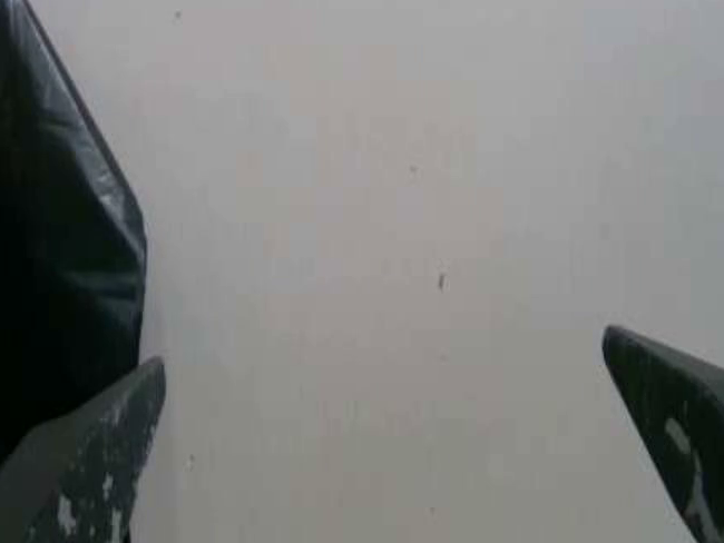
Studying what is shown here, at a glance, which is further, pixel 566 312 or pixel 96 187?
pixel 566 312

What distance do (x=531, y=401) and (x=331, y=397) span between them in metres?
0.209

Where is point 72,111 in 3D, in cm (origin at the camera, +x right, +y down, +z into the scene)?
(-23.8, -9.8, 43.9)

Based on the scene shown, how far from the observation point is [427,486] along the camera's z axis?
0.547 metres

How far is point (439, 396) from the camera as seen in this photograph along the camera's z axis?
54.6 centimetres

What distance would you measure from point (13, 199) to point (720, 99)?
26.56 inches

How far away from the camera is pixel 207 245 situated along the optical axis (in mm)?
503

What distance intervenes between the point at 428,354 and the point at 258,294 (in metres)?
0.173

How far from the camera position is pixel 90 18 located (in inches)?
18.93

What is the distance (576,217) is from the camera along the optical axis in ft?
1.843

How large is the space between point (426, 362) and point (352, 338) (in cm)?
7.7

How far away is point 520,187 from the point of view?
1.807 ft

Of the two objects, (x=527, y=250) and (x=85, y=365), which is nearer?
(x=85, y=365)

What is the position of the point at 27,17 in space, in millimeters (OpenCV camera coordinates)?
(-271, -154, 432)

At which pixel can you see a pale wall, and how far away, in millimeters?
(478, 126), 541 millimeters

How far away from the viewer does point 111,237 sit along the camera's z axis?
16.56 inches

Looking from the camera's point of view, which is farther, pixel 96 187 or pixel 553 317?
pixel 553 317

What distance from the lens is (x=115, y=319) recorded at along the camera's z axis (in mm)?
417
